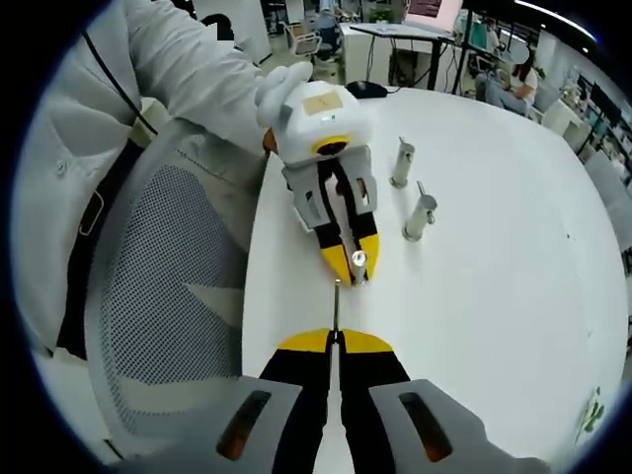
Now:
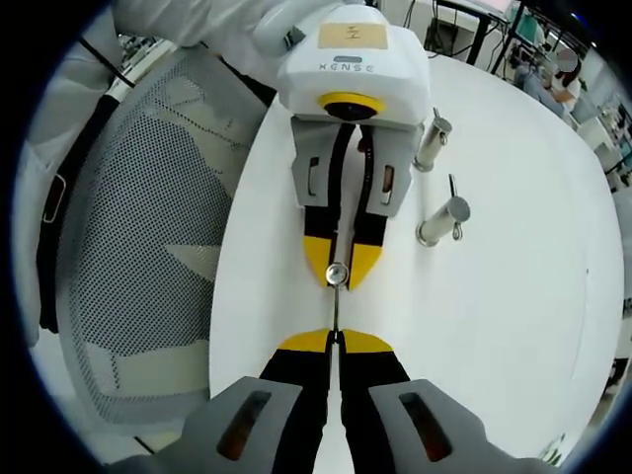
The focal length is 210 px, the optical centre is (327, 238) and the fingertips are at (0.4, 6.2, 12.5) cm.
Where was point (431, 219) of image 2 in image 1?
[411, 218]
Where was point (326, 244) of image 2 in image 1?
[339, 248]
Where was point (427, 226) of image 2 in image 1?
[409, 225]
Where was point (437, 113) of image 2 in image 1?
[403, 140]
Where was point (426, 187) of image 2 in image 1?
[405, 199]
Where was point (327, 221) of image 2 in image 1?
[333, 233]
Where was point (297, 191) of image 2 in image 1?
[304, 219]
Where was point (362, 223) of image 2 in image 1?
[357, 222]
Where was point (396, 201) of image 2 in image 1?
[373, 200]
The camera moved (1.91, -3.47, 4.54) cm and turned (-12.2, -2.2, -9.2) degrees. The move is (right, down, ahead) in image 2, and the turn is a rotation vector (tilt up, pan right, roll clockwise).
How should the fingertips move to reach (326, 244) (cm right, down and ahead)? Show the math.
Same point in image 1: (339, 248)
Lens distortion: small
With the camera's turn undone = (339, 248) rotated by (12.2, 2.2, 9.2) degrees = (349, 206)
Parallax in y = 206 - 244 = -38 px
Pixels from centre = 206 - 238 = -32 px
Depth = (focal length * move down - pixels from centre * move ahead) / parallax = (210 * (-3.47) - (-32) * 4.54) / (-38) = (-728.7 - (-145.28)) / (-38) = -583.42 / (-38) = 15.4 cm
Right of the camera = (x - centre x) * depth / focal length = (326 - 327) * 15.4 / 210 = -0.1 cm
Down from the camera = (y - centre y) * depth / focal length = (244 - 238) * 15.4 / 210 = 0.4 cm
From the fingertips = (right, down, depth) - fingertips = (-0.1, 0.4, 15.4) - (0.4, 6.2, 12.5) = (-0.5, -5.8, 2.9) cm
If I closed now, would that point be between the fingertips? no
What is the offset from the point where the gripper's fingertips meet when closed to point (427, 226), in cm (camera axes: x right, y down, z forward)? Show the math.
Same point in image 1: (409, 225)
Lens distortion: small
With the camera's turn undone = (409, 225) rotated by (12.2, 2.2, 9.2) degrees = (426, 193)
Parallax in y = 193 - 226 = -33 px
Pixels from centre = 193 - 238 = -45 px
Depth = (focal length * move down - pixels from centre * move ahead) / parallax = (210 * (-3.47) - (-45) * 4.54) / (-33) = (-728.7 - (-204.3)) / (-33) = -524.4 / (-33) = 15.9 cm
Right of the camera ~ 8.2 cm
Down from the camera ~ -1.0 cm
From the fingertips = (right, down, depth) - fingertips = (8.2, -1.0, 15.9) - (0.4, 6.2, 12.5) = (7.8, -7.2, 3.4) cm
If I closed now, would that point be between the fingertips? no
